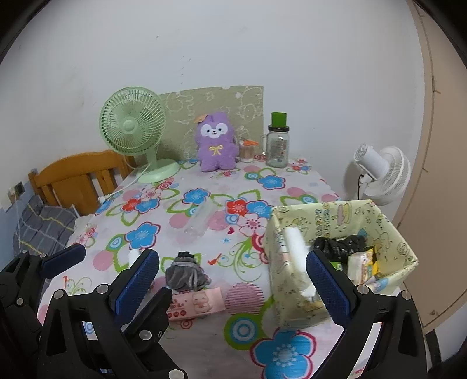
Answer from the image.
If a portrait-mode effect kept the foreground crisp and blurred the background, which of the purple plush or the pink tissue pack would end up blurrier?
the purple plush
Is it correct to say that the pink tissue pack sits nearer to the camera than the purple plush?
yes
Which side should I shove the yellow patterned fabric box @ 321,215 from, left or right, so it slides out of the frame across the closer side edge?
left
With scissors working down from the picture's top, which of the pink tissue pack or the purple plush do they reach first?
the purple plush
